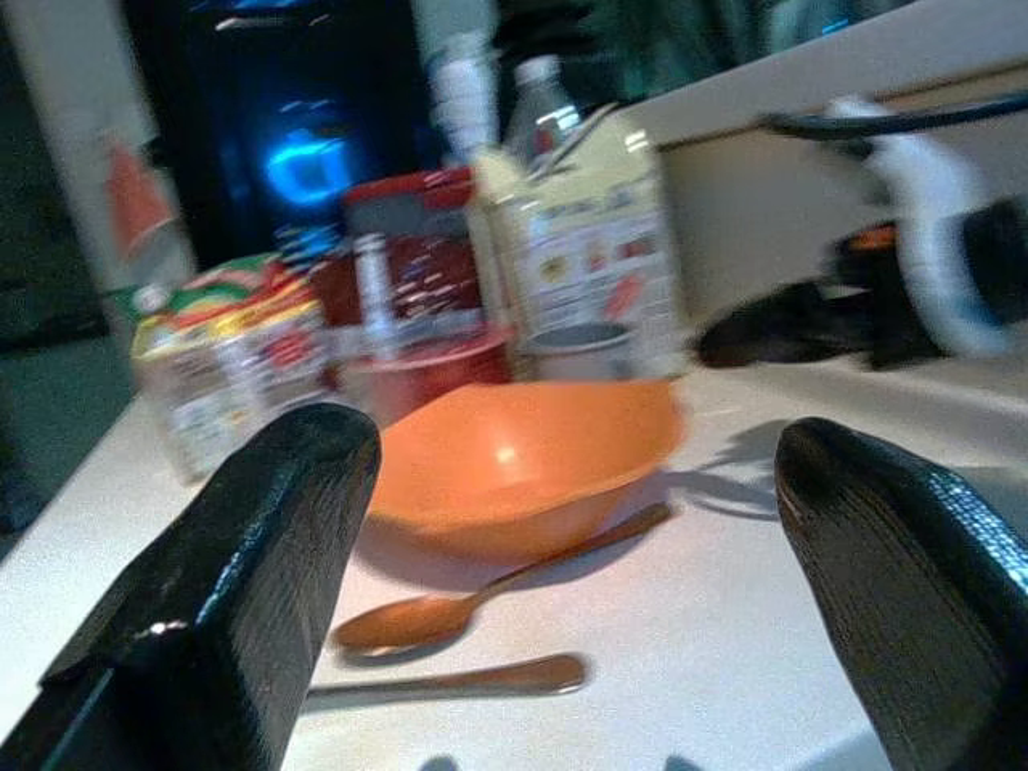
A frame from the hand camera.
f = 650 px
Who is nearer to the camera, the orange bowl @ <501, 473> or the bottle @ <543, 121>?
orange bowl
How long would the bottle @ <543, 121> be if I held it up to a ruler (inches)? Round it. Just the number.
4
